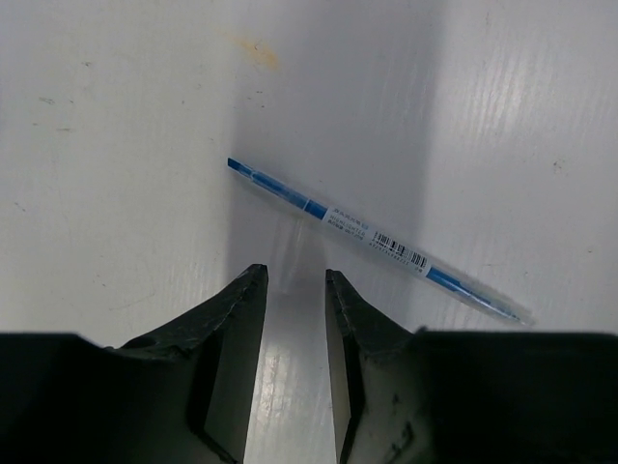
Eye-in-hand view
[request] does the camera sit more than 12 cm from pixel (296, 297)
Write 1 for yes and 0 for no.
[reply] 1
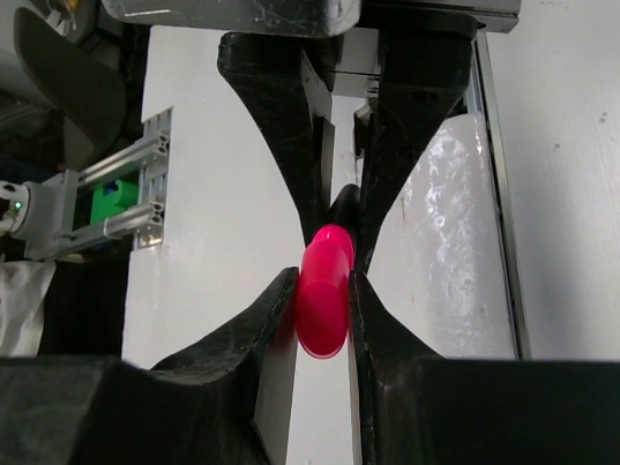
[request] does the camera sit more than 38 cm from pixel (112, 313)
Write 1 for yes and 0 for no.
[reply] 1
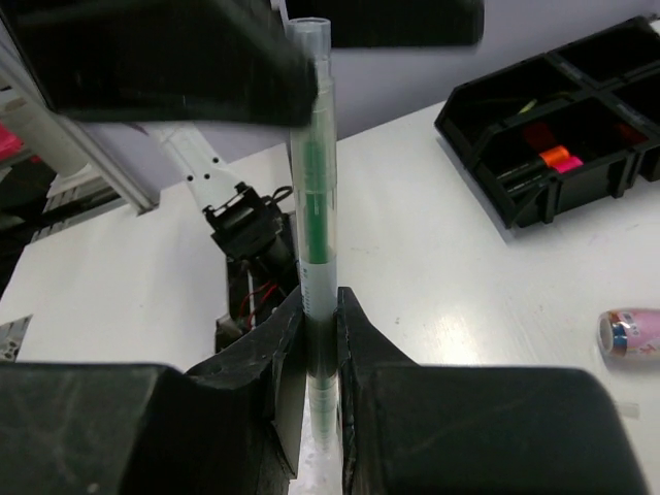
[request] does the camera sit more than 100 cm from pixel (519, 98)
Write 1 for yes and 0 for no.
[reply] 0
